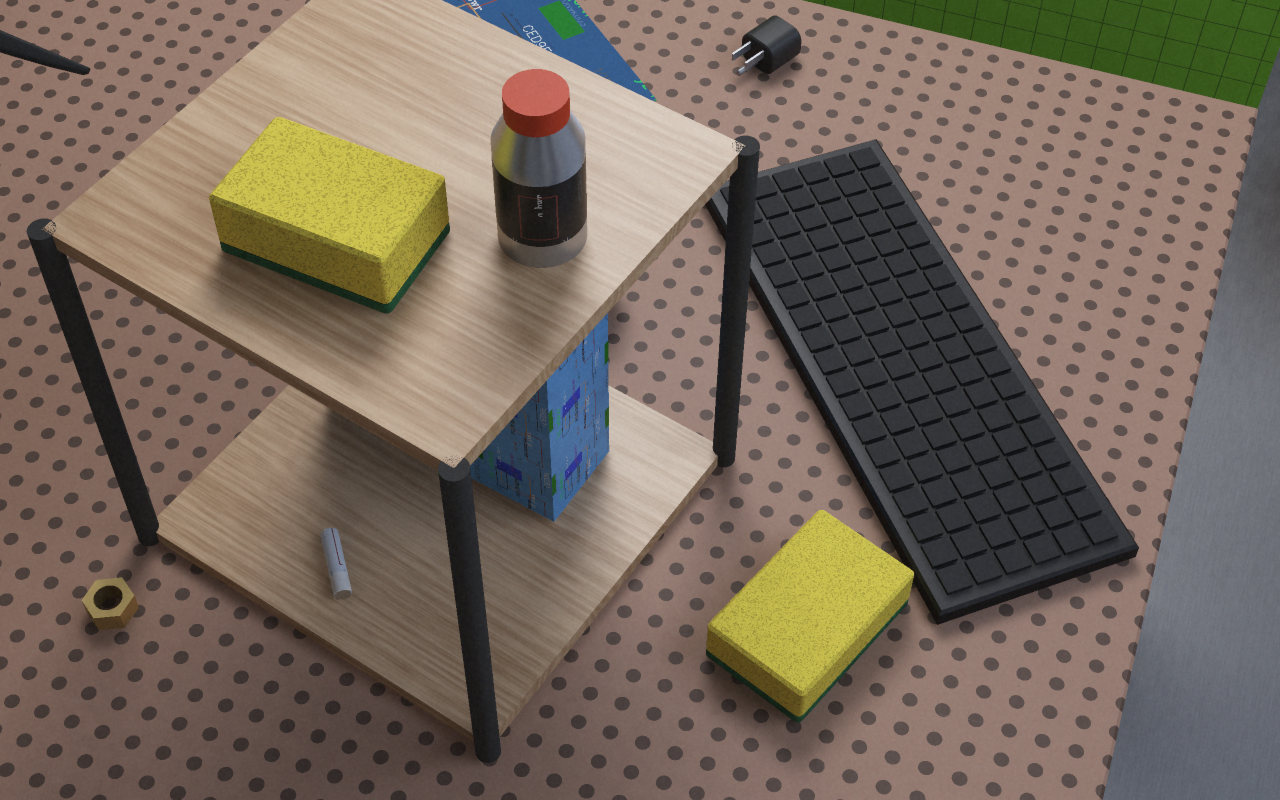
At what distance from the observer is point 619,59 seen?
54.04 inches

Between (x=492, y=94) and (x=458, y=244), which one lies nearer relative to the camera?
(x=458, y=244)

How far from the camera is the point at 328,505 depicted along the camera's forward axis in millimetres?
1140

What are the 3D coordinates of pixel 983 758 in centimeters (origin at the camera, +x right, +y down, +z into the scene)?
(18.8, 19.6, 105.4)

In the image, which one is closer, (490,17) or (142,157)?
(142,157)

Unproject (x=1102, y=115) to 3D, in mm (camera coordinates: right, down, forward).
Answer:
(326, -201, 1359)

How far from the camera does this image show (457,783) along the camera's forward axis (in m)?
1.043

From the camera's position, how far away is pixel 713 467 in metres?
1.167

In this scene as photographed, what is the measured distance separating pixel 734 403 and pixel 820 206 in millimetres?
219

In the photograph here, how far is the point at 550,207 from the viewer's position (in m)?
0.880

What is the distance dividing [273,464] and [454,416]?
0.331 meters

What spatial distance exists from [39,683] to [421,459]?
0.353 meters

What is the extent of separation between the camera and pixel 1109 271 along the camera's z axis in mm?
1270

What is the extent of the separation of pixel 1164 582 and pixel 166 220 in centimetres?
144.2

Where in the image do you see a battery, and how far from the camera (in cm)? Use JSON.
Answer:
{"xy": [336, 564], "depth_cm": 110.3}

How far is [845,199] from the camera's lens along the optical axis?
1.288 metres

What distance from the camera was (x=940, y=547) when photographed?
1.117 metres

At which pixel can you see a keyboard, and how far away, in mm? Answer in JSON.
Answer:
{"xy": [921, 387], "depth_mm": 1188}
